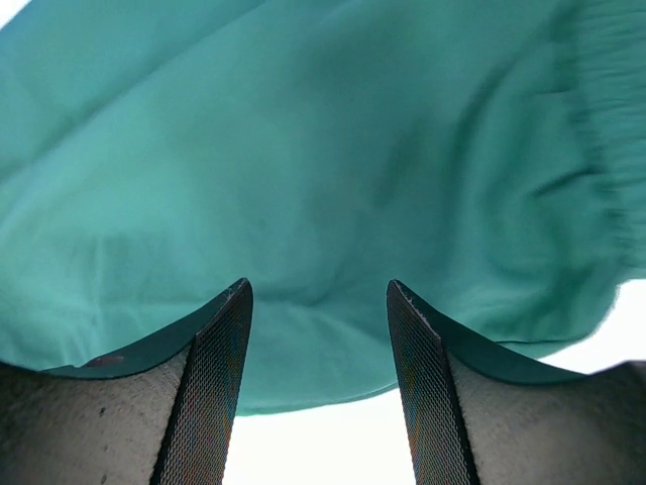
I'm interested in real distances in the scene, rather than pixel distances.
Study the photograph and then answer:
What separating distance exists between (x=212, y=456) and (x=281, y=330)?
0.146m

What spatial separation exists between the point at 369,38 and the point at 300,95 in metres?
0.043

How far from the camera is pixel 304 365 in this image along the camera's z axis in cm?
25.1

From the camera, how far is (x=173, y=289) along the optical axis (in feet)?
0.828

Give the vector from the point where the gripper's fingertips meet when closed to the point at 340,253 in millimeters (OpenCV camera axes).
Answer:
(12, -12, 74)

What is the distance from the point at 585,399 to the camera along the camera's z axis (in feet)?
0.137

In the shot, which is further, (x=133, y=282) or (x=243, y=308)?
(x=133, y=282)

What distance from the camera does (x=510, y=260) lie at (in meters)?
0.196

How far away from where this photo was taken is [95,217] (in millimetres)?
252

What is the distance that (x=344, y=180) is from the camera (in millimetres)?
211

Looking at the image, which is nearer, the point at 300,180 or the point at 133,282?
the point at 300,180

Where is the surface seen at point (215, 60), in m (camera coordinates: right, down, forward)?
(-0.057, -0.094, 0.204)

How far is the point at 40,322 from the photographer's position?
11.36 inches

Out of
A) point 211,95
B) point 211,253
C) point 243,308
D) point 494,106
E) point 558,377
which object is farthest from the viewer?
point 211,253

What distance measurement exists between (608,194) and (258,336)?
201mm

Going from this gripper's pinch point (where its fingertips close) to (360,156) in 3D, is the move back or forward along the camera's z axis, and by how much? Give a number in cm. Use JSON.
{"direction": "forward", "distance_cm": 5.6}

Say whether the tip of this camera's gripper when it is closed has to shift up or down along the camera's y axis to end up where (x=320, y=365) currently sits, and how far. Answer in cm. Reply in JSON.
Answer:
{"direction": "down", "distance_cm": 6.0}

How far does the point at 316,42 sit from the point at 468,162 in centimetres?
9.4

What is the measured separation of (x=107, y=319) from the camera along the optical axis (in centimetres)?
26.9

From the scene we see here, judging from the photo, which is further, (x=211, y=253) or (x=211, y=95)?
(x=211, y=253)

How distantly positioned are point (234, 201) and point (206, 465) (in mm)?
157

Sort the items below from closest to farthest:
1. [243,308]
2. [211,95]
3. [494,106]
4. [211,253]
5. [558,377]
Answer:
[558,377], [243,308], [494,106], [211,95], [211,253]

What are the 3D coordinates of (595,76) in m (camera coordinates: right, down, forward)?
(0.115, -0.070, 0.166)

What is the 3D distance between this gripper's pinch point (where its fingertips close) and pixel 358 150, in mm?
88

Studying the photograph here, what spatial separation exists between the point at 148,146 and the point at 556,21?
213 mm

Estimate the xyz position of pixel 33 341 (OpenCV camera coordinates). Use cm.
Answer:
(-22.0, 7.5, 29.5)

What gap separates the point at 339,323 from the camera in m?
0.236
